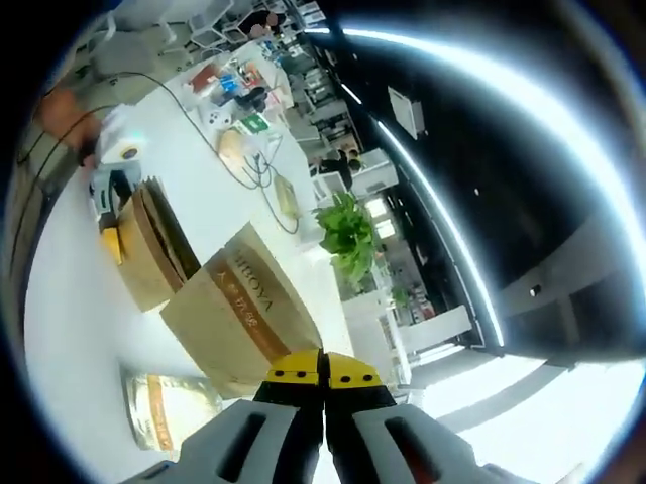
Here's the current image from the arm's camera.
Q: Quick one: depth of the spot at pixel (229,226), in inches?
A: 19.9 inches
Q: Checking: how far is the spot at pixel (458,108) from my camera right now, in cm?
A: 205.1 centimeters
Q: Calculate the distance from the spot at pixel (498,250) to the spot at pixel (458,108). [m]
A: 2.179 meters
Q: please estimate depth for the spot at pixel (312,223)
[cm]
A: 120.1 centimeters
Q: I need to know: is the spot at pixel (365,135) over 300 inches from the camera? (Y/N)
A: N
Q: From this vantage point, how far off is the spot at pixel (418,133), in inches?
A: 130.0 inches
